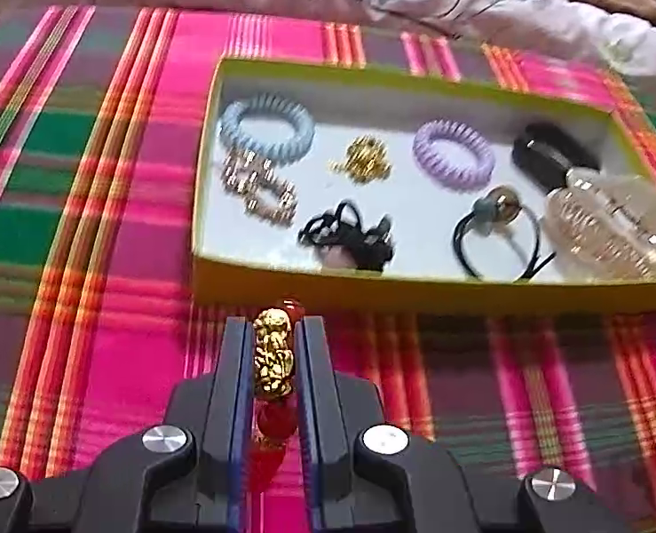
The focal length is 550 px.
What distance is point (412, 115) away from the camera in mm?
336

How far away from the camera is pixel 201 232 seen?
9.30 inches

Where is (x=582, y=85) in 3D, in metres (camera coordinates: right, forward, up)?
(0.233, 0.434, 0.153)

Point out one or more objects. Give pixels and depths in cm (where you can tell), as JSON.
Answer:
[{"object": "gold clip", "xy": [258, 186], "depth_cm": 27.8}, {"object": "tray", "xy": [427, 289], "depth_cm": 23.1}, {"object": "cloth", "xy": [72, 280], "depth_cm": 22.5}, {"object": "blue coil tie", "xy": [267, 126]}]

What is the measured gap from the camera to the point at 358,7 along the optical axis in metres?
0.615

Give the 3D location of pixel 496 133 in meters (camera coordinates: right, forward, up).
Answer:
(0.115, 0.348, 0.086)

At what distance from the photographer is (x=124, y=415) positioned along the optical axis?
0.643 feet

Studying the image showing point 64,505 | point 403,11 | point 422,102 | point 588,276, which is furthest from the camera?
point 403,11

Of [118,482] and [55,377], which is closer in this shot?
[118,482]

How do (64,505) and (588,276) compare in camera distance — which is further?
(588,276)

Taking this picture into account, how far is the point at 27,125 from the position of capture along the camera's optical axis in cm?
27.4

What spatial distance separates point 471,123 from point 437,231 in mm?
101

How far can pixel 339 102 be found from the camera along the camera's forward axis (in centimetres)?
32.6

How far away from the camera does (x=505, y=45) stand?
0.662 metres

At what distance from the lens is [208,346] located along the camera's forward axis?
0.733ft

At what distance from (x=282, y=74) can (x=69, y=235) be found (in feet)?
0.515

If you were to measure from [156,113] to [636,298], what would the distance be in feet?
0.965

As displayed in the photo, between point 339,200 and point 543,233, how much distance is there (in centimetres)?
12.2
